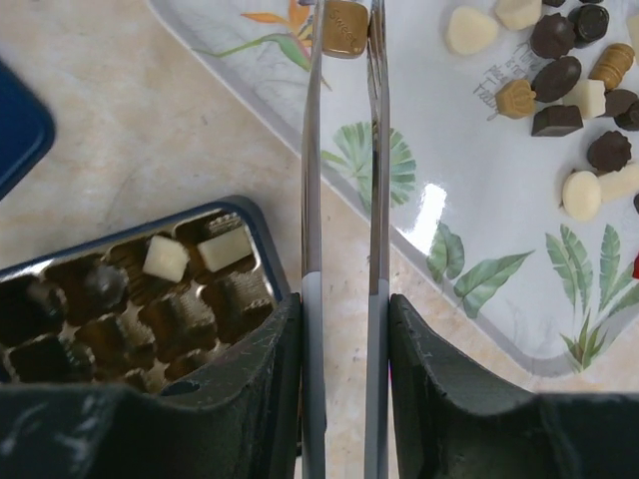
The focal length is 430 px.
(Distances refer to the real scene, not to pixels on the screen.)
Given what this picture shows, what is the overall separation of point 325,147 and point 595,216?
22.0 cm

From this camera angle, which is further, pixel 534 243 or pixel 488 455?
pixel 534 243

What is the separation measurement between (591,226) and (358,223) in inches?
7.37

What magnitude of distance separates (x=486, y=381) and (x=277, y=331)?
0.167 ft

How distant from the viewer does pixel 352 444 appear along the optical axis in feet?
1.188

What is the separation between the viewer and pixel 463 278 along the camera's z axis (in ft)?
1.092

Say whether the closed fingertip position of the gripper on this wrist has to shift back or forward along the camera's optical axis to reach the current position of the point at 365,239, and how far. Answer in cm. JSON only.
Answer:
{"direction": "forward", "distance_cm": 18.4}

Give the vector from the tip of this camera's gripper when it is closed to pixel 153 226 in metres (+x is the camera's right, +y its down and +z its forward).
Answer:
(-0.111, -0.030, 0.125)

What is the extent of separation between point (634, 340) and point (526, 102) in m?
0.233

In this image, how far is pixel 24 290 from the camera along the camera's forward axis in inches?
12.13

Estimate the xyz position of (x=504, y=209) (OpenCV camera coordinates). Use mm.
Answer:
(143, -24, 322)

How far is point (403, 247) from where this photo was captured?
329 millimetres

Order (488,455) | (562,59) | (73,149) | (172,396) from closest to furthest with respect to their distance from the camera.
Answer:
(488,455) < (172,396) < (562,59) < (73,149)

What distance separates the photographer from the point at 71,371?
0.333 m

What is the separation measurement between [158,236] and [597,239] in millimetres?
335

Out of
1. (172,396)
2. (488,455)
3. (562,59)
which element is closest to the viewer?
(488,455)

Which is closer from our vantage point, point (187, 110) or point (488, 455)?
point (488, 455)

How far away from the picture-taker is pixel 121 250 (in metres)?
0.291

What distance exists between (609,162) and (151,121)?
333mm

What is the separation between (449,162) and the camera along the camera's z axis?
31.5 cm

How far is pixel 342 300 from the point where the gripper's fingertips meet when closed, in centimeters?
19.5

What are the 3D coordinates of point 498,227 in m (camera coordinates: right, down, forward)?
(0.140, -0.010, 0.324)

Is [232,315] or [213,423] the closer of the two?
[213,423]

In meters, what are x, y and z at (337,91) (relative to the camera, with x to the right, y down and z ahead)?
(0.014, -0.105, 0.308)

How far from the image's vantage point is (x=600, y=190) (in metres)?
0.302

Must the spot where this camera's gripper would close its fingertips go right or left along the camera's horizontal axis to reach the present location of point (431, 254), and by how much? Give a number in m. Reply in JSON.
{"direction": "right", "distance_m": 0.077}

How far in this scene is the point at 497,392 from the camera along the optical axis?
0.067 m
